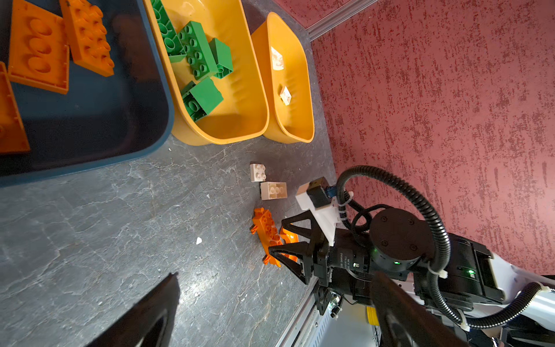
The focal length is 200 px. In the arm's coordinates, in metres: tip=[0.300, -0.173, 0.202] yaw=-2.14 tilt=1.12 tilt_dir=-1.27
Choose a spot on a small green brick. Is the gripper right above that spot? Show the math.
Small green brick: at (220, 48)
Going straight down, the gripper lands at: (131, 256)
Error right in the picture ≈ 0.056 m
Error up in the picture ≈ 0.282 m
Picture right, in the arm's axes = (cos(yaw), sin(yaw)) = (cos(-2.14), sin(-2.14)) = (-0.539, -0.842)
Picture up, in the arm's axes = (-sin(yaw), cos(yaw)) = (0.842, -0.539)
Move = error right × picture right + error up × picture up = 0.056 × (-0.539, -0.842) + 0.282 × (0.842, -0.539) = (0.207, -0.199) m
Target = tip + move = (0.300, -0.173) + (0.207, -0.199) = (0.507, -0.372) m
Length of the move = √(0.207² + (-0.199)²) = 0.287 m
Lined up (within 0.02 m)? 0.287 ≥ 0.02, so no
